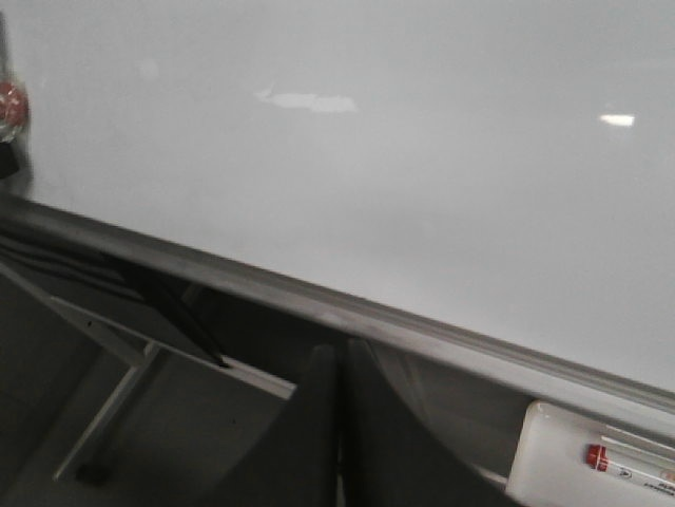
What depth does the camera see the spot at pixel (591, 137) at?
18.4cm
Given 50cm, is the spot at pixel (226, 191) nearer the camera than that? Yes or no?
yes
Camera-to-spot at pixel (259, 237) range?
27.4cm
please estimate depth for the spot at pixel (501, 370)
22.0cm
